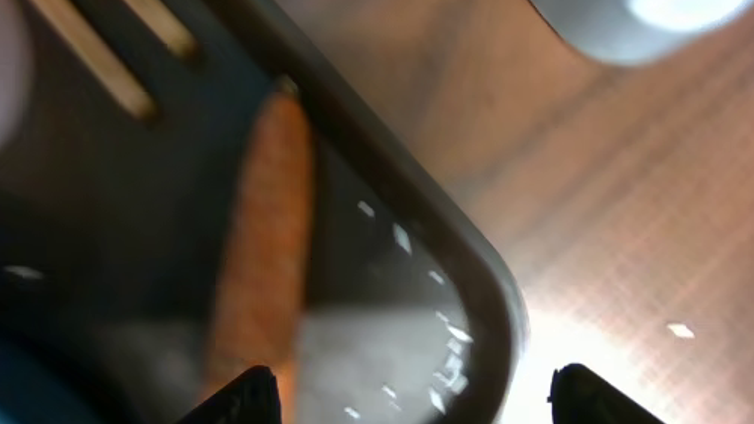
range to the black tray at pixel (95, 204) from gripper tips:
112 mm
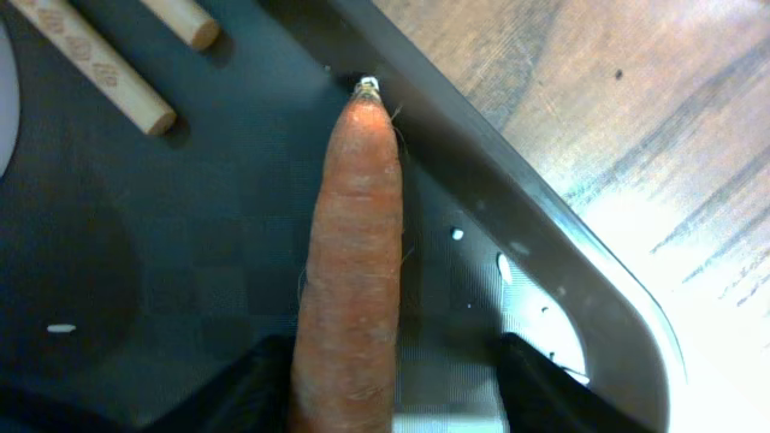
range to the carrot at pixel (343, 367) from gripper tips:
22 mm
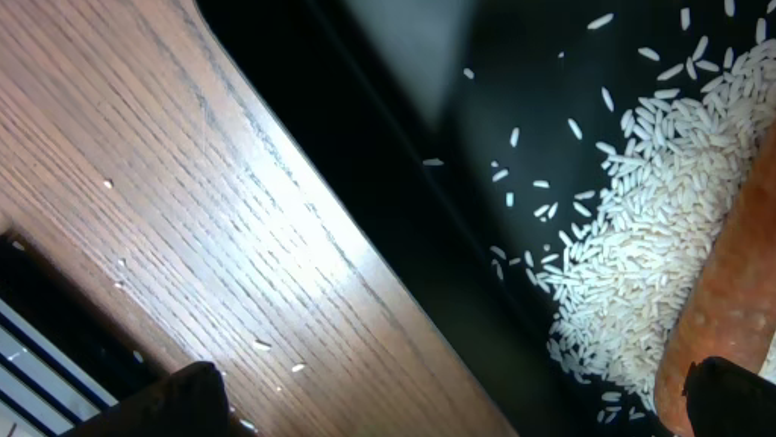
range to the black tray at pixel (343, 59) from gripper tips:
101 mm
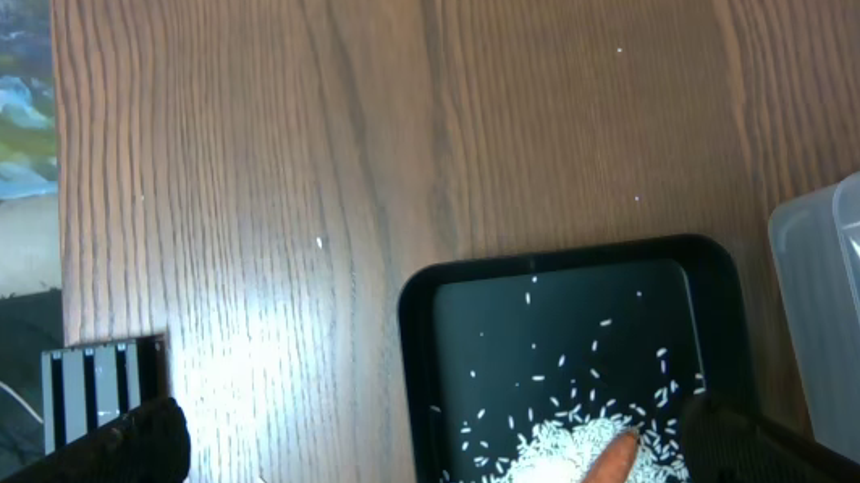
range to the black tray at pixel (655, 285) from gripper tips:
265 mm
